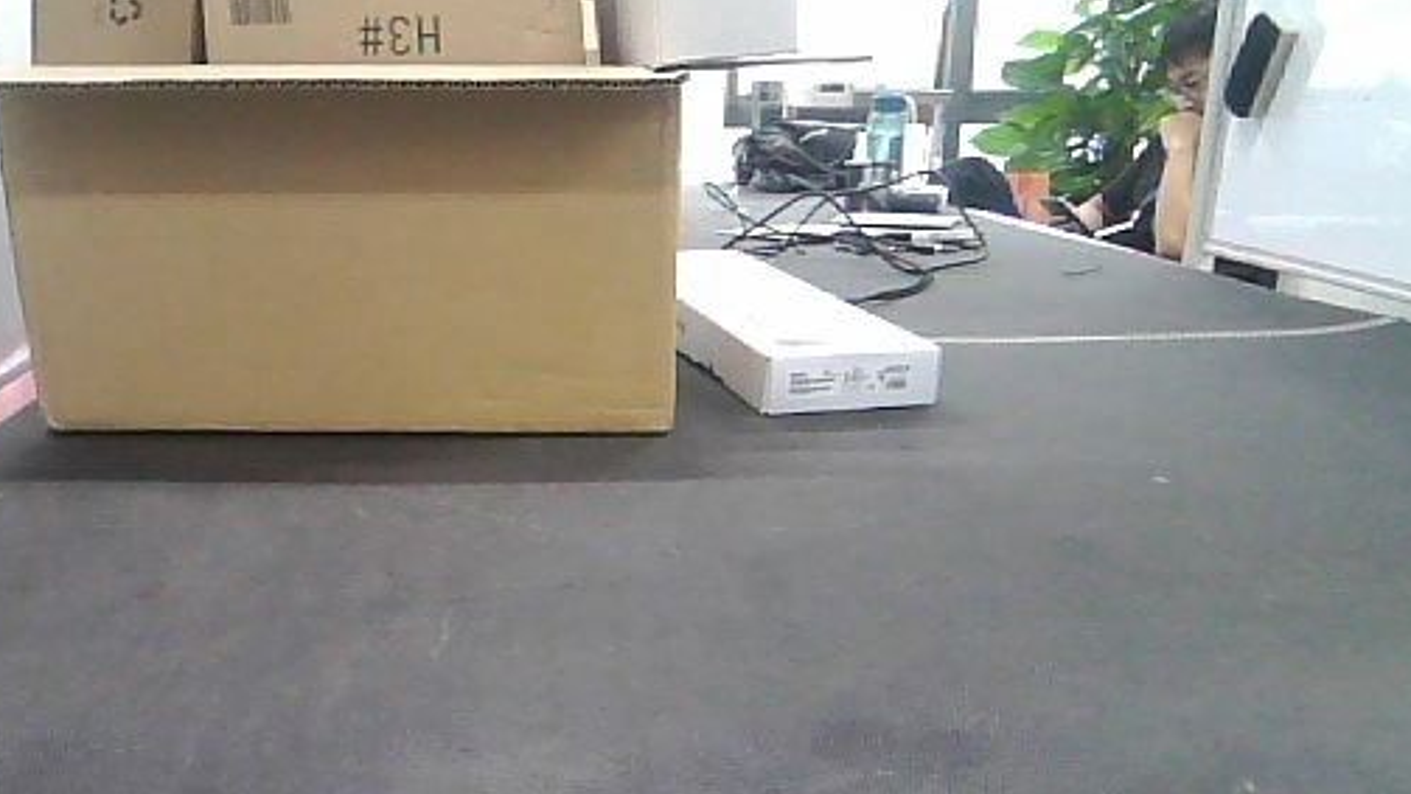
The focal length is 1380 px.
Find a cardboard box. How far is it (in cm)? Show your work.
Pixel: (352, 256)
Edges: (14, 246), (673, 250)
Apparent size = sqrt((673 - 14)^2 + (250 - 246)^2) = 659 px
True size: about 44.5 cm
Depth = focal length * true size / apparent size = 1380 * 44.5 / 659 = 93.2 cm
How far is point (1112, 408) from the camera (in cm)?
105.8
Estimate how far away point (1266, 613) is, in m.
0.67
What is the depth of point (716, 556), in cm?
75.3
